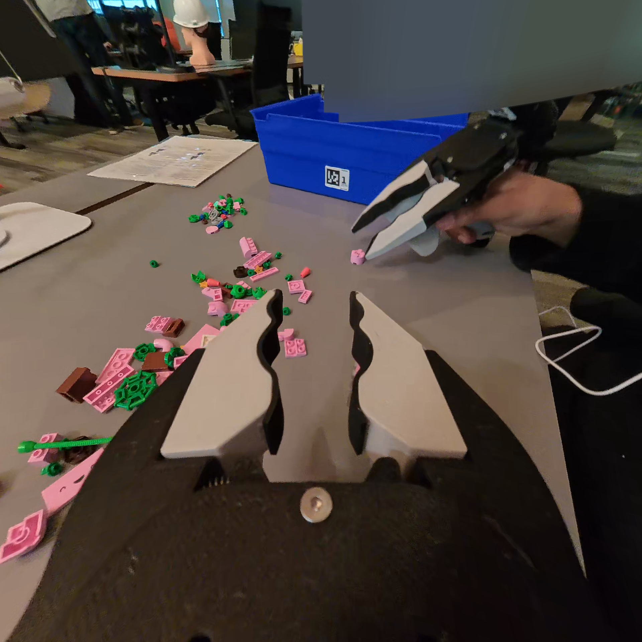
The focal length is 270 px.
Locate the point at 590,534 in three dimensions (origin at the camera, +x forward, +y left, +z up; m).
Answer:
(0.146, -0.146, -0.116)

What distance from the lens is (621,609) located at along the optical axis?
0.124 metres

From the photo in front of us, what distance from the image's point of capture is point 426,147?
324 mm

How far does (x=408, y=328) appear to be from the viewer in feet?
0.803

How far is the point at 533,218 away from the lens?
25.5 cm

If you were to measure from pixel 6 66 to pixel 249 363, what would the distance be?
454 millimetres

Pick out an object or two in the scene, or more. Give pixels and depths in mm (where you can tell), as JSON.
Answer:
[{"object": "grey table", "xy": [434, 330], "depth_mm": 243}, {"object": "white cable", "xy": [567, 375]}, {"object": "paper sheet", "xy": [174, 159], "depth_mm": 552}, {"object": "blue bin", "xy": [347, 152], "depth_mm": 373}]

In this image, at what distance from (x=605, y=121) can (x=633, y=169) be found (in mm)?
1628

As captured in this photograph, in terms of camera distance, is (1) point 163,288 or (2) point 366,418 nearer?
(2) point 366,418

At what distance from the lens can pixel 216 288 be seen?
27.8cm

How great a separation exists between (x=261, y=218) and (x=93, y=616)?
400mm

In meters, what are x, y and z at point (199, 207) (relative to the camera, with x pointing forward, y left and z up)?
(0.406, 0.183, 0.171)

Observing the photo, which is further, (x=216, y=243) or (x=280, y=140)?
(x=280, y=140)

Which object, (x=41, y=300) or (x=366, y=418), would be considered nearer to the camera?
(x=366, y=418)

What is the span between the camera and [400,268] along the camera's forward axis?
1.009ft

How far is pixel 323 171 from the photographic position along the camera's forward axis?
0.412 metres

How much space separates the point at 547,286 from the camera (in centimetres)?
141.5

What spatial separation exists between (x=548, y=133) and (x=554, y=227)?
0.272 feet
